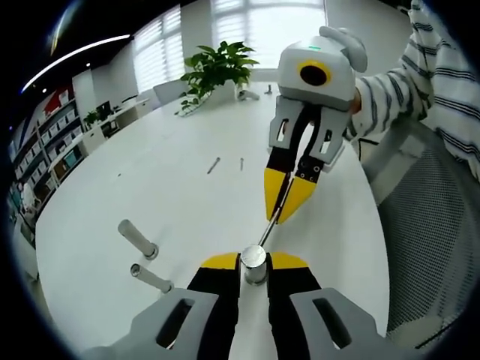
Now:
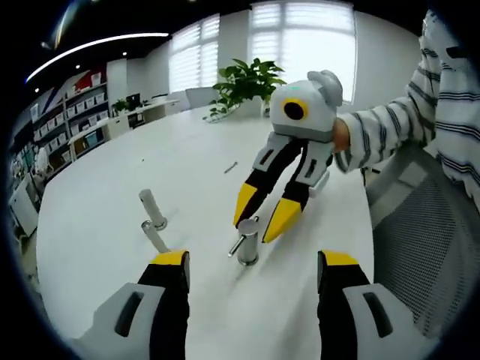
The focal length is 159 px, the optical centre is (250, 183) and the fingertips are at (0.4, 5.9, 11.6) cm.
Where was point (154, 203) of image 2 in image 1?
[137, 234]
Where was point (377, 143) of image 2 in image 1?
[383, 113]
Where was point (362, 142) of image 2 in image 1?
[371, 111]
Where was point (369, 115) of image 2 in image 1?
[375, 82]
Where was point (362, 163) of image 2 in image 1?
[367, 133]
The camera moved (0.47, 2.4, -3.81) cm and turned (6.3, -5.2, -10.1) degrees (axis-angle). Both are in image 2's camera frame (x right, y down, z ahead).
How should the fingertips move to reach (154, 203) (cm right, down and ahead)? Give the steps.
In image 1: (137, 234)
Lens distortion: too large to triangulate
Depth by eye ~ 18.9 cm
Right of the camera ~ -13.3 cm
Down from the camera ~ 2.8 cm
Offset = (right, down, depth) - fingertips = (-13.3, 2.8, 18.9) - (0.4, 5.9, 11.6) = (-13.7, -3.1, 7.3) cm
Between the fingers? no
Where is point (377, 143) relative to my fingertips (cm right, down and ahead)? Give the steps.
In image 1: (383, 113)
Lens distortion: too large to triangulate
Depth by eye ~ 19.3 cm
Right of the camera ~ 20.8 cm
Down from the camera ~ -6.5 cm
Offset = (right, down, depth) - fingertips = (20.8, -6.5, 19.3) - (0.4, 5.9, 11.6) = (20.4, -12.4, 7.7) cm
Between the fingers? no
